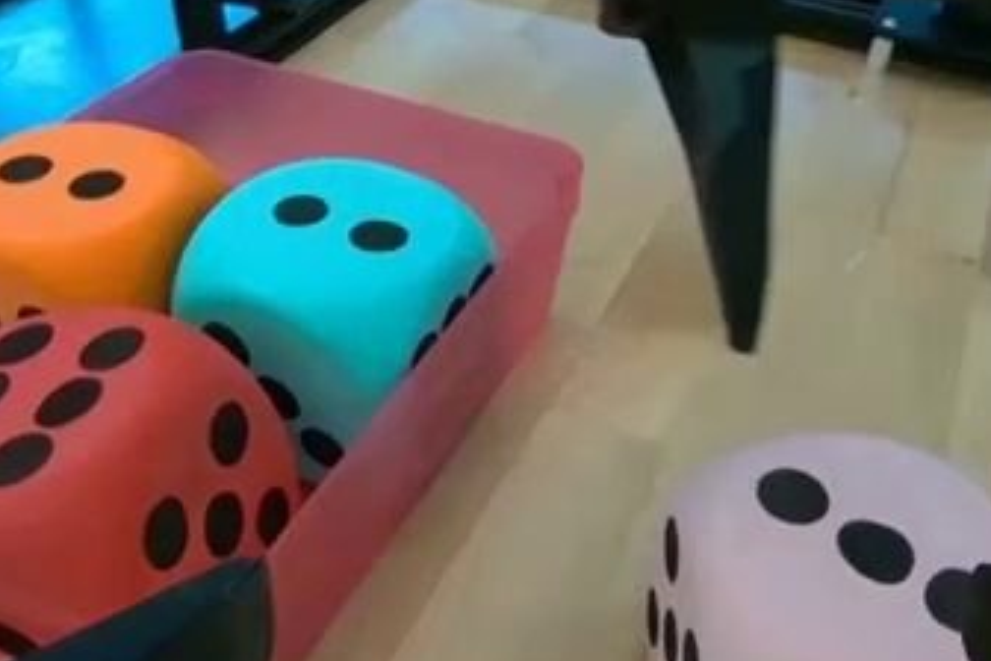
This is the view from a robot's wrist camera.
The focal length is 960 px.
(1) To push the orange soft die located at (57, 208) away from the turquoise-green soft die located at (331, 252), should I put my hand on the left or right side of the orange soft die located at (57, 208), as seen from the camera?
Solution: right
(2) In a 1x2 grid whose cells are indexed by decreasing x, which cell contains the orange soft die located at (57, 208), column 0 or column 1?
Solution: column 1
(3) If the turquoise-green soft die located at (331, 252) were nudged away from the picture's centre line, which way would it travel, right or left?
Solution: left
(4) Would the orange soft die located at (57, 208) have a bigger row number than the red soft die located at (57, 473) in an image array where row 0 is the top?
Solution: no
